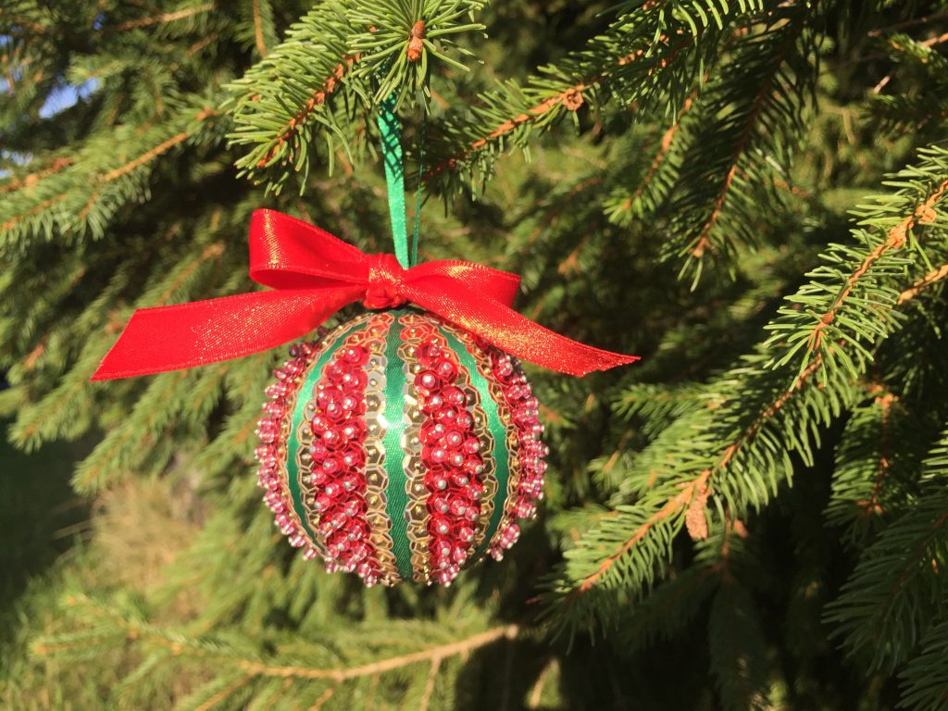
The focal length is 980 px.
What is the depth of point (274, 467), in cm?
27.2
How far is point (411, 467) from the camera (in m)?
0.256
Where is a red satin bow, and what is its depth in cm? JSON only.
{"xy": [323, 293], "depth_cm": 27.2}
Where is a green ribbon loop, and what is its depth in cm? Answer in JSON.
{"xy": [395, 179], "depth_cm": 27.4}
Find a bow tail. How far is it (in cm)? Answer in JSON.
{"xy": [219, 329], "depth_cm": 26.4}
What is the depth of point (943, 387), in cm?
30.2
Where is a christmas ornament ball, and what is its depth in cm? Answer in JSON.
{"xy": [401, 447], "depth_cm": 25.5}
